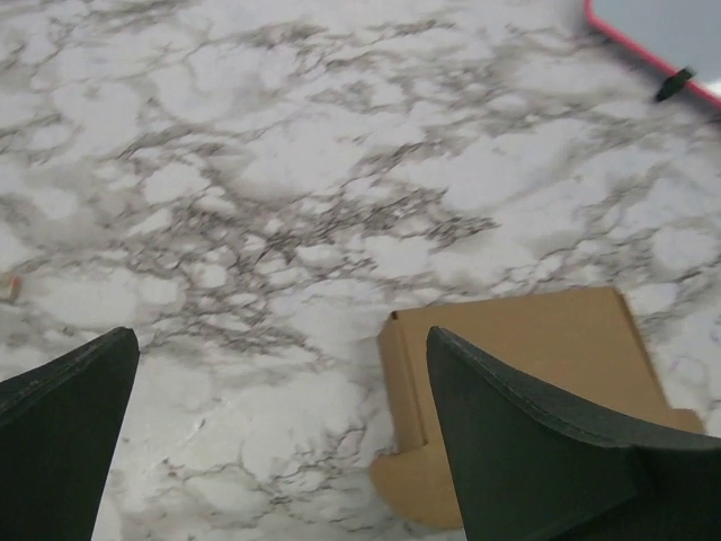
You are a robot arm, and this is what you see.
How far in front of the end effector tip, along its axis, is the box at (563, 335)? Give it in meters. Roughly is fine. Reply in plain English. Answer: The approach depth from the fingertips to the box at (563, 335) is about 0.11 meters.
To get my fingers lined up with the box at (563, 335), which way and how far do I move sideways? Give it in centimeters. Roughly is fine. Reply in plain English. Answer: For the fingers to line up with the box at (563, 335), the hand should shift 19 centimeters to the right.
